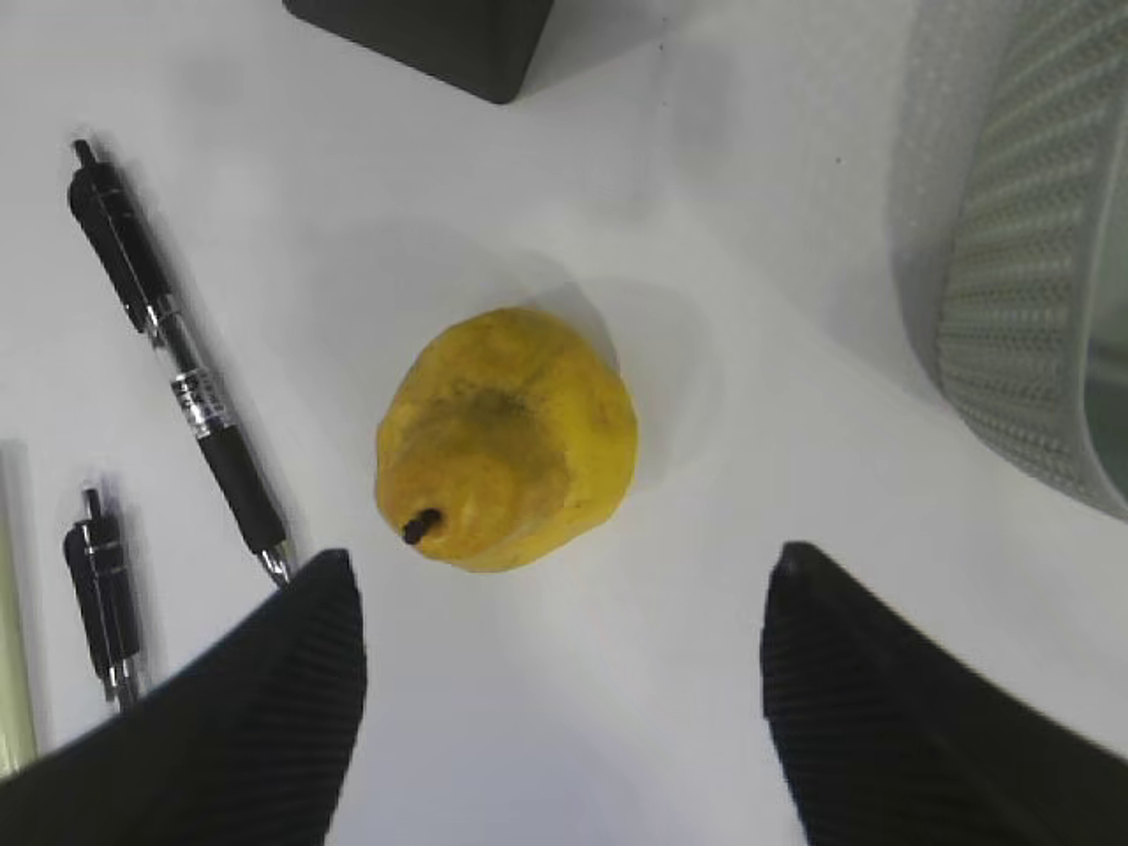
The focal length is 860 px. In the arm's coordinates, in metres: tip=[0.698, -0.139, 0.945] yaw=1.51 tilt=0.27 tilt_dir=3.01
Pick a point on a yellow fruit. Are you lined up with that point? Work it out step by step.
Yellow fruit: at (506, 439)
Spot straight below the gripper: (545, 441)
Gap right in the image ≈ -0.009 m
Gap up in the image ≈ 0.002 m
Image right, in the arm's axes = (cos(yaw), sin(yaw)) = (cos(1.51), sin(1.51)) = (0.061, 0.998)
Image up, in the arm's axes = (-sin(yaw), cos(yaw)) = (-0.998, 0.061)
Move = gap right × image right + gap up × image up = -0.009 × (0.061, 0.998) + 0.002 × (-0.998, 0.061) = (-0.003, -0.009) m
Goal = tip + move = (0.698, -0.139) + (-0.003, -0.009) = (0.695, -0.148) m
Length of the move = √((-0.003)² + (-0.009)²) = 0.009 m
Lined up (within 0.02 m)? 0.009 < 0.02, so yes
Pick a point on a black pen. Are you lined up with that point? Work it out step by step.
Black pen: at (99, 201)
Spot straight below the gripper: (545, 441)
Gap right in the image ≈ -0.128 m
Gap up in the image ≈ 0.059 m
Image right, in the arm's axes = (cos(yaw), sin(yaw)) = (cos(1.51), sin(1.51)) = (0.061, 0.998)
Image up, in the arm's axes = (-sin(yaw), cos(yaw)) = (-0.998, 0.061)
Move = gap right × image right + gap up × image up = -0.128 × (0.061, 0.998) + 0.059 × (-0.998, 0.061) = (-0.067, -0.124) m
Goal = tip + move = (0.698, -0.139) + (-0.067, -0.124) = (0.631, -0.263) m
Length of the move = √((-0.067)² + (-0.124)²) = 0.141 m
Lined up (within 0.02 m)? 0.141 ≥ 0.02, so no
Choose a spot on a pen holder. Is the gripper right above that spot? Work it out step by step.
Pen holder: at (1035, 298)
Spot straight below the gripper: (545, 441)
Gap right in the image ≈ 0.115 m
Gap up in the image ≈ 0.033 m
Image right, in the arm's axes = (cos(yaw), sin(yaw)) = (cos(1.51), sin(1.51)) = (0.061, 0.998)
Image up, in the arm's axes = (-sin(yaw), cos(yaw)) = (-0.998, 0.061)
Move = gap right × image right + gap up × image up = 0.115 × (0.061, 0.998) + 0.033 × (-0.998, 0.061) = (-0.026, 0.117) m
Goal = tip + move = (0.698, -0.139) + (-0.026, 0.117) = (0.672, -0.022) m
Length of the move = √((-0.026)² + 0.117²) = 0.120 m
Lined up (within 0.02 m)? 0.120 ≥ 0.02, so no
